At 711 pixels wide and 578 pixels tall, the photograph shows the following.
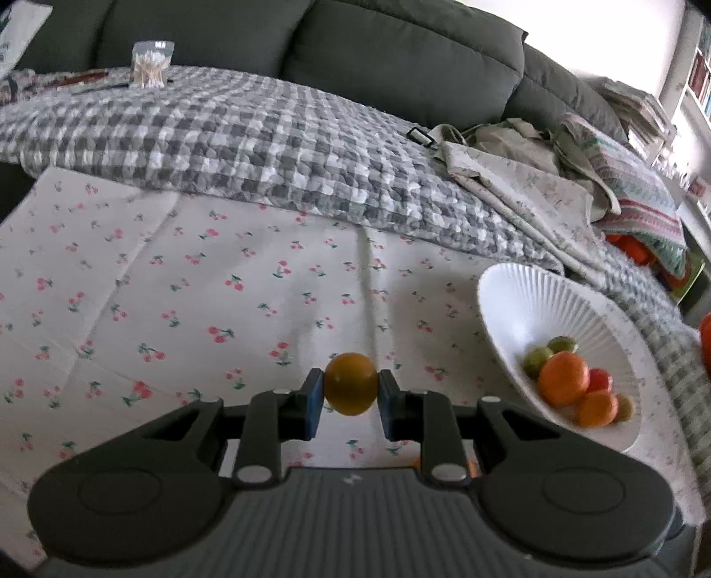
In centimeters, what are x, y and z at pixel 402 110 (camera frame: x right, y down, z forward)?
(12.5, -46.0, 71.2)

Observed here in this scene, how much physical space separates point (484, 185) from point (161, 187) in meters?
0.393

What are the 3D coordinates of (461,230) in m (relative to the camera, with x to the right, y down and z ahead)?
(0.127, -0.079, 0.365)

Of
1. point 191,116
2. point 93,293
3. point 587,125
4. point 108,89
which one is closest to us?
point 93,293

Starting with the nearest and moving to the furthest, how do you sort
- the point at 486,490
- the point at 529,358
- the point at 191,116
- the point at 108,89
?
the point at 486,490
the point at 529,358
the point at 191,116
the point at 108,89

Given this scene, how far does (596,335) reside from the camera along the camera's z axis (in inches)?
11.58

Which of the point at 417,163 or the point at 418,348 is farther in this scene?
the point at 417,163

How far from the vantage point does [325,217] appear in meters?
0.330

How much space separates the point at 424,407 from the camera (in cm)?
9.2

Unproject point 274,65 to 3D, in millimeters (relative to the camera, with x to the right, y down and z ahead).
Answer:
(-193, -584, 663)

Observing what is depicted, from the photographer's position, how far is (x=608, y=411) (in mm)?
184

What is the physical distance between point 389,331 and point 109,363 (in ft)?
0.647

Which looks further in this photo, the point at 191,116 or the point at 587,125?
the point at 587,125

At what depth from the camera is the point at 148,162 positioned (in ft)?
0.908

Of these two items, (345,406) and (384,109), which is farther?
(384,109)

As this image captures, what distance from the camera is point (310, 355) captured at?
212 millimetres

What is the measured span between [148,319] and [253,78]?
64.0 centimetres

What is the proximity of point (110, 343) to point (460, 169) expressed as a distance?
1.359 feet

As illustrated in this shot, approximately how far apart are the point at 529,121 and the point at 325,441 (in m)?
0.983

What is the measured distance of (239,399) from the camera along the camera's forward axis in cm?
17.5

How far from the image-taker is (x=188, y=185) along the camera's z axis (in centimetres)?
29.0

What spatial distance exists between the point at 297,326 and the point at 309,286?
4.3 centimetres

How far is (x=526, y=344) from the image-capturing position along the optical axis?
0.282 m
